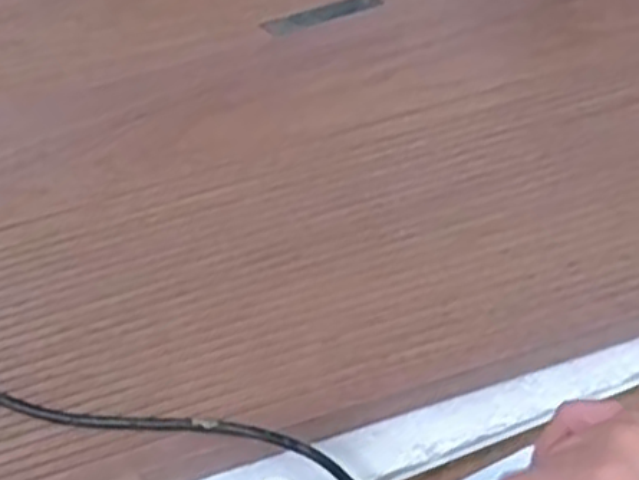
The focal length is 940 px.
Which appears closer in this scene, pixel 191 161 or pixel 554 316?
pixel 554 316

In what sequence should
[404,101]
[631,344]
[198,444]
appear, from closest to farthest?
1. [198,444]
2. [631,344]
3. [404,101]

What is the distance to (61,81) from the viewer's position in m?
0.747

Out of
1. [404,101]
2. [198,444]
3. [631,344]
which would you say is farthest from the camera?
[404,101]

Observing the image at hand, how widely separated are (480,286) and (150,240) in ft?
0.778

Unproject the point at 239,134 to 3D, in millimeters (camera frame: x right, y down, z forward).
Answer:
(-62, -81, 717)

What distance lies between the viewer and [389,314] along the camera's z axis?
638mm

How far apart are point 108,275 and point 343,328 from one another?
17.2cm

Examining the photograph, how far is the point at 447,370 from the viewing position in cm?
61.2

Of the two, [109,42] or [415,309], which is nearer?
[415,309]

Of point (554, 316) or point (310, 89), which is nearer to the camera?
point (554, 316)

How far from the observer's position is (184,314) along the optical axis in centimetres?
64.4

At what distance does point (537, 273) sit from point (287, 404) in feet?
0.640

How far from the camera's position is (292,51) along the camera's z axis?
760mm

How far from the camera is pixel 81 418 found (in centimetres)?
60.1

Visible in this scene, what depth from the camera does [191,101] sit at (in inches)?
28.91

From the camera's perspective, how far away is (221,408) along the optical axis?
1.966ft

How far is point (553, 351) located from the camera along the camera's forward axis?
622 mm

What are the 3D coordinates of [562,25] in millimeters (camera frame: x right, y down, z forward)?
(200, -177, 766)

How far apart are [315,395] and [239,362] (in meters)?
0.056

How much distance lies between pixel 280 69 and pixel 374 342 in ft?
0.817

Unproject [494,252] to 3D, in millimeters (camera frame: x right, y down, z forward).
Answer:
(123, 8, 658)

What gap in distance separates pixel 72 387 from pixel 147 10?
341mm
